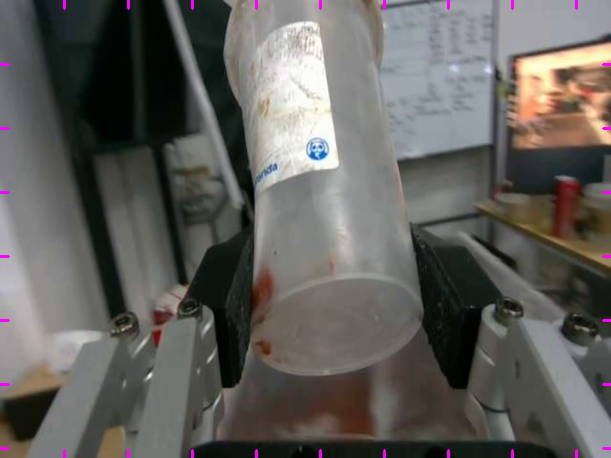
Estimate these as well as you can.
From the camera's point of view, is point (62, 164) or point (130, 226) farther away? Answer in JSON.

{"estimate": "point (130, 226)"}

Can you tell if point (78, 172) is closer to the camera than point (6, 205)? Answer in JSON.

{"estimate": false}

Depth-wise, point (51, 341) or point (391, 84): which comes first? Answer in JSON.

{"estimate": "point (51, 341)"}

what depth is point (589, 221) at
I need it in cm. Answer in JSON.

{"estimate_cm": 99}

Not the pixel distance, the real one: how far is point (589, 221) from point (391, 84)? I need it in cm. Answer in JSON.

{"estimate_cm": 158}

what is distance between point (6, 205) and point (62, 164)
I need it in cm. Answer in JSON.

{"estimate_cm": 17}

